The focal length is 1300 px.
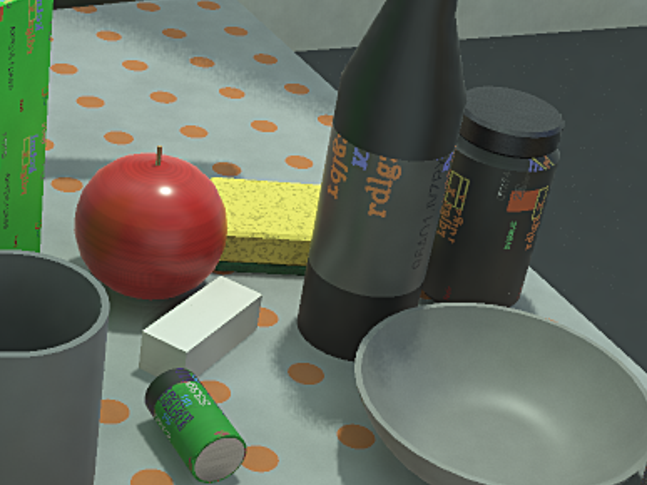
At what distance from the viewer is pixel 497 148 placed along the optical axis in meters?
0.657

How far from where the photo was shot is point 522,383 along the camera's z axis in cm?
63.9

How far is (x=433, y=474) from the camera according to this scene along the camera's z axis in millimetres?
538

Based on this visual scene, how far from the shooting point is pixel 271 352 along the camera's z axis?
0.651m

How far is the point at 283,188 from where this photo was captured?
0.747m

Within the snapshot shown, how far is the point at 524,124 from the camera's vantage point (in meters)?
0.661

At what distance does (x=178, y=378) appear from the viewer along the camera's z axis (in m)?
0.577

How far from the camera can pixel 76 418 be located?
1.659 feet

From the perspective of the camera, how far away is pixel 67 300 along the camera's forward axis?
21.18 inches
